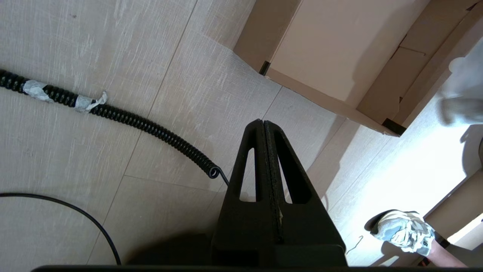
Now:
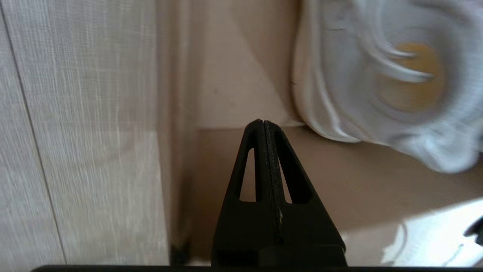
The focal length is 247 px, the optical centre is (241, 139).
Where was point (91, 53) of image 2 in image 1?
[239, 21]
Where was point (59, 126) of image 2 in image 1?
[208, 46]
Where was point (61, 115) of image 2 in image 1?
[212, 41]
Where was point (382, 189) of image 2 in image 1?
[337, 112]
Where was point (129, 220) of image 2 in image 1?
[202, 112]
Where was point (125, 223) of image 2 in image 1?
[200, 113]
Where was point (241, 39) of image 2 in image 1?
[297, 40]
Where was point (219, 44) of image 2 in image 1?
[287, 39]
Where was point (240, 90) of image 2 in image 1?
[287, 62]
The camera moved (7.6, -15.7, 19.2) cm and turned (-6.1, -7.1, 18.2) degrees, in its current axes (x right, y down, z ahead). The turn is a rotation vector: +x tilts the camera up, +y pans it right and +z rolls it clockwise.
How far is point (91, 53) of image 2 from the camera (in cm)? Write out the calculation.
In image 1: (239, 21)
Lens distortion: small
With the camera's turn undone = (239, 21) rotated by (6.1, 7.1, -18.2) degrees = (227, -10)
Parallax in x = 227 − 91 = 136 px
Pixels from centre = 227 − 241 = -14 px
Depth = (focal length × move right − pixels from centre × move ahead) ÷ parallax = (247 × 7.6 − (-14) × 19.2) ÷ 136 = (1877.2 − (-268.8)) ÷ 136 = 2146 ÷ 136 = 15.8 cm
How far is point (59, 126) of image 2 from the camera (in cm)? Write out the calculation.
In image 1: (208, 46)
Lens distortion: small
With the camera's turn undone = (208, 46) rotated by (6.1, 7.1, -18.2) degrees = (205, 28)
Parallax in x = 205 − 59 = 146 px
Pixels from centre = 205 − 241 = -36 px
Depth = (focal length × move right − pixels from centre × move ahead) ÷ parallax = (247 × 7.6 − (-36) × 19.2) ÷ 146 = (1877.2 − (-691.2)) ÷ 146 = 2568.4 ÷ 146 = 17.6 cm
